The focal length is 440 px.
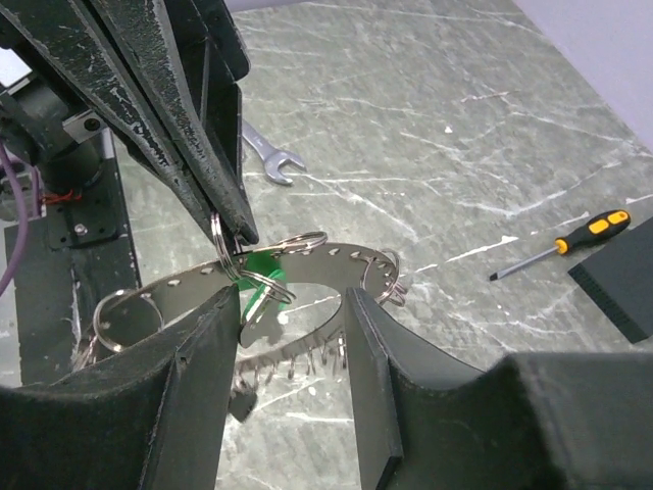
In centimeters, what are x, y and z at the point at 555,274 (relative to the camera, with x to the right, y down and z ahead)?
(26.7, 3.4, 52.5)

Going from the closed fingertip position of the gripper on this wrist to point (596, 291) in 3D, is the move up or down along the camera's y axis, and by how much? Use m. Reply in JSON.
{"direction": "down", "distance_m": 0.034}

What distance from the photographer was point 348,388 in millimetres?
435

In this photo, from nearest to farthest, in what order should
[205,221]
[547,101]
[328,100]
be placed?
[205,221]
[328,100]
[547,101]

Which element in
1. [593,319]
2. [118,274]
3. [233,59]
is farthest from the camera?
[593,319]

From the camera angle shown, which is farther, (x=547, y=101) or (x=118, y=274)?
(x=547, y=101)

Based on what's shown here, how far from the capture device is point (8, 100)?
367 mm

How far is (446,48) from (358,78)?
6.63 inches

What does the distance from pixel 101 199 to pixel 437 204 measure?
399 millimetres

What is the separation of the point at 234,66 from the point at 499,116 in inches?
21.95

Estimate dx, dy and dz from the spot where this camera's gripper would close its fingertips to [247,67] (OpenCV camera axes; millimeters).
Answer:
(-21, -91, 32)

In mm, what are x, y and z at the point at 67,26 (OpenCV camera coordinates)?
(-70, -59, 115)

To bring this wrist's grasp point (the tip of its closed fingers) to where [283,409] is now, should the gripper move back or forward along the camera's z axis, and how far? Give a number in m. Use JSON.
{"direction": "forward", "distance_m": 0.269}

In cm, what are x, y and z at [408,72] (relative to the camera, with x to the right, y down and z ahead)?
(12.3, -25.9, 66.9)

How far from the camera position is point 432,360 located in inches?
3.30

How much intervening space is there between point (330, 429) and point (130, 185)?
1.176 feet

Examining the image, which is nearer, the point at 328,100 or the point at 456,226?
the point at 456,226

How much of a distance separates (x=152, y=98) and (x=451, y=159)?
20.60 inches

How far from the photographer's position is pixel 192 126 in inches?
4.83

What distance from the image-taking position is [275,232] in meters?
0.511

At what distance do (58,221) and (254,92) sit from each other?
30.4 cm

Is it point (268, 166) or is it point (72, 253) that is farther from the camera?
point (268, 166)

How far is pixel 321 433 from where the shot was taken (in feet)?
1.353

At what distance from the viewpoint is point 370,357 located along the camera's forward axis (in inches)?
3.38

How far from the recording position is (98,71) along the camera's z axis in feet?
0.389

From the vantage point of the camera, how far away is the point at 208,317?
0.360 feet

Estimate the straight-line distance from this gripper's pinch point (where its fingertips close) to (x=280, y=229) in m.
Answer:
0.369
